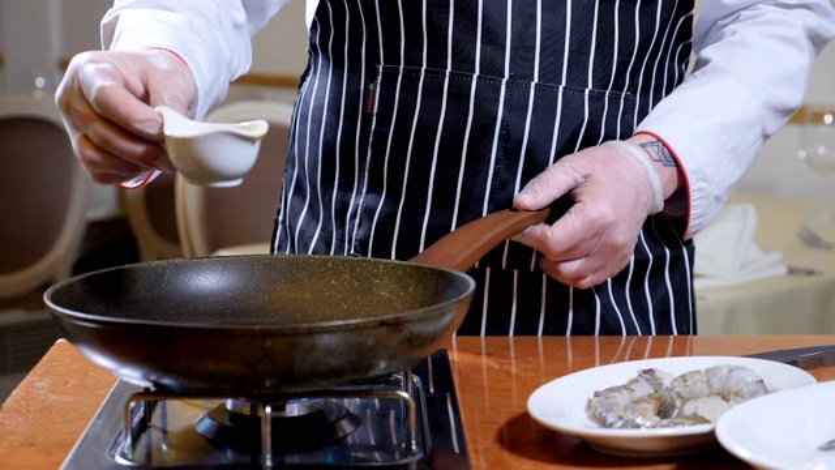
### The white latex glove near x=594, y=212 — how wide is it in reality?
That'd be about 0.10 m.

### What's the z-distance of the frying pan from the camera?
About 1.24 m.

### Whats the length of the white plate near x=650, y=440
Roughly 0.19 m.

